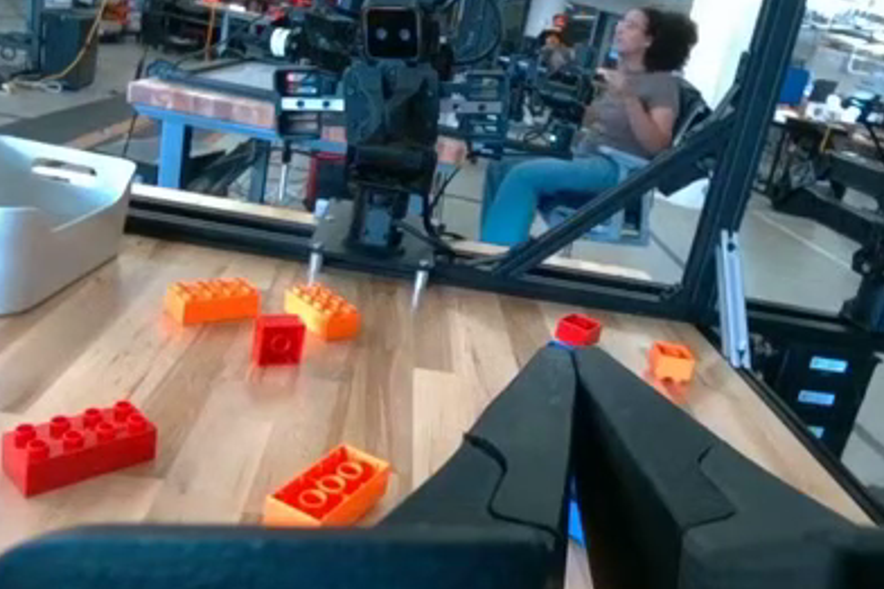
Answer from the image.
> If the red block seen at (62, 452)'s image x-coordinate (increasing rightward) were mistakenly reported using the orange block seen at (332, 495)'s, would the value be too small or too large?
too large
> Which way, right or left in the camera's view, would the red block seen at (62, 452) move if kicked on the side turned toward the orange block seen at (332, 495)?
left
